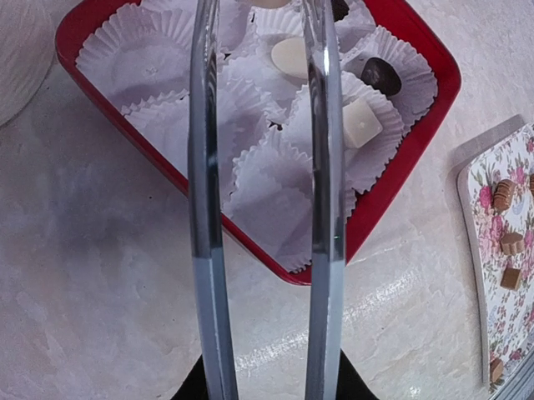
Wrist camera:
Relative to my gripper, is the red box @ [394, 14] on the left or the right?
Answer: Right
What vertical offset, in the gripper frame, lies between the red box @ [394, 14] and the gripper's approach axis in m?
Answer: 0.131 m up
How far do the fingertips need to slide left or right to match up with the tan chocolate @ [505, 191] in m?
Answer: 0.233 m to the right
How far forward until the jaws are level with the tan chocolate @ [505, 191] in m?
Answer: 0.142 m
